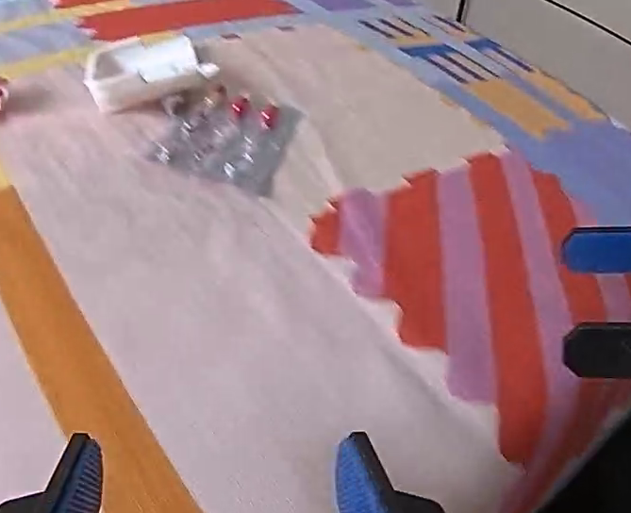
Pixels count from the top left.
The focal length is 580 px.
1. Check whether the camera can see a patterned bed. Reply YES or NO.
YES
